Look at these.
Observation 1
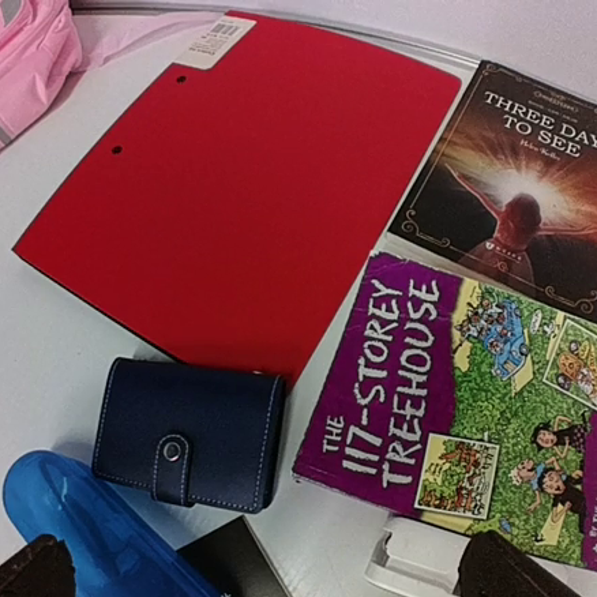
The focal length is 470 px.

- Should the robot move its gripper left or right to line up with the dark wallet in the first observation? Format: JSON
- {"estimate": "left"}
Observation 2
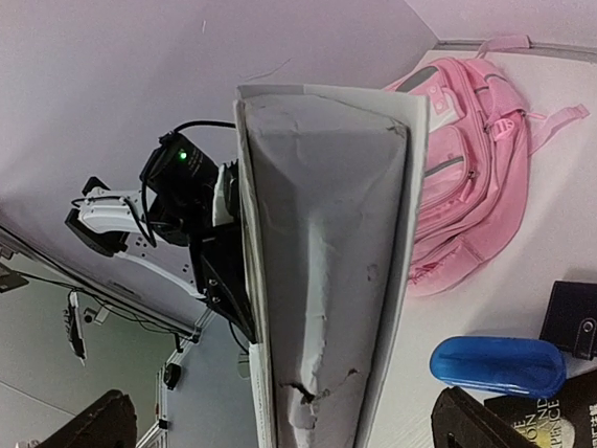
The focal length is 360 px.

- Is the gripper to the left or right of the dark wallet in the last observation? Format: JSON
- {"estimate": "left"}
